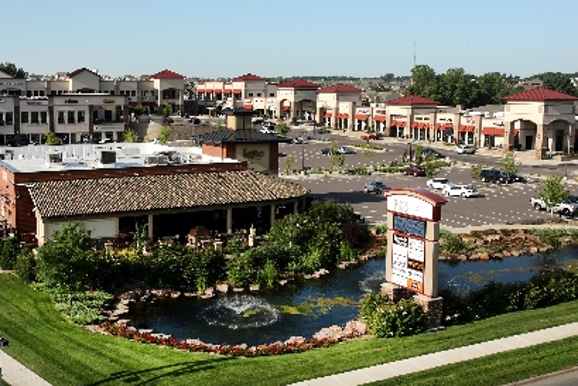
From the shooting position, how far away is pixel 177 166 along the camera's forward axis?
48.2m

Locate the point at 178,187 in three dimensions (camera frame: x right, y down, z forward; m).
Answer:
(-6.67, -0.34, 46.17)

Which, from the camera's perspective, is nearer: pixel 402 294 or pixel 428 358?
pixel 428 358

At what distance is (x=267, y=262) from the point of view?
132 feet

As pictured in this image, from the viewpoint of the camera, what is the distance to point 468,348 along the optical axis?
92.1ft

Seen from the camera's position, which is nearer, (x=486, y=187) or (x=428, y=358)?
(x=428, y=358)

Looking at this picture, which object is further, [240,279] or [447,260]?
[447,260]

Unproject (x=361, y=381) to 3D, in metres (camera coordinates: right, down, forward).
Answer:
(2.27, 5.95, 24.69)

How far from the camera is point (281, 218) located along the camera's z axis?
47515 millimetres

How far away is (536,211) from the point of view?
61196 mm

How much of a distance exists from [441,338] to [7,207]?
28.3 meters

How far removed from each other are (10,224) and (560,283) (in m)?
30.4

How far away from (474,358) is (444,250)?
68.7ft

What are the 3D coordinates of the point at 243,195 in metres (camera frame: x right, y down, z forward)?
(-2.78, 0.17, 47.12)

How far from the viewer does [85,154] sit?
180ft

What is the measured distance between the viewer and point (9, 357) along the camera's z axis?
26290 millimetres

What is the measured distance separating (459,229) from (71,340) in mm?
31564

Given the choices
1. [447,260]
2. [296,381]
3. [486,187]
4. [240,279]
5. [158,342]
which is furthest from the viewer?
[486,187]

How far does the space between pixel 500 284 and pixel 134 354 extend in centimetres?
1712

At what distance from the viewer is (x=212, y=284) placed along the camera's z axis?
126 feet

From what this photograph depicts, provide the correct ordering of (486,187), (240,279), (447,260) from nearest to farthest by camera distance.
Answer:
(240,279)
(447,260)
(486,187)

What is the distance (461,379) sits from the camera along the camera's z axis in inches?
979

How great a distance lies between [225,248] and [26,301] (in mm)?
13255
